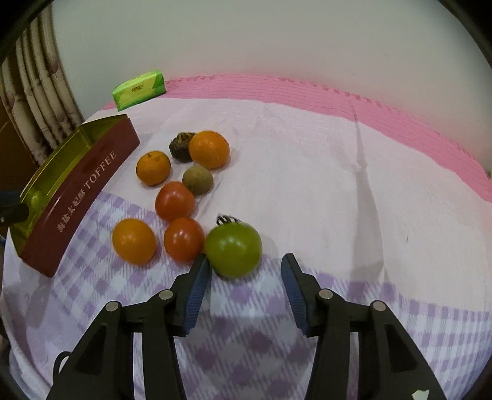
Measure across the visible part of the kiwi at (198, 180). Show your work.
True size: about 2.8 cm
Edges: (187, 168), (209, 191)
Apparent size = sqrt((209 - 187)^2 + (191 - 168)^2) = 32 px
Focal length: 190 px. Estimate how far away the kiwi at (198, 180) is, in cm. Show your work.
Depth = focal length * true size / apparent size = 190 * 2.8 / 32 = 16.6 cm
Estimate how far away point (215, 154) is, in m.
0.168
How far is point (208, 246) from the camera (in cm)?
10.8
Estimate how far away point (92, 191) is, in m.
0.171
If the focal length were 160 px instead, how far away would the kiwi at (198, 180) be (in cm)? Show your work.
Depth = focal length * true size / apparent size = 160 * 2.8 / 32 = 14.0 cm
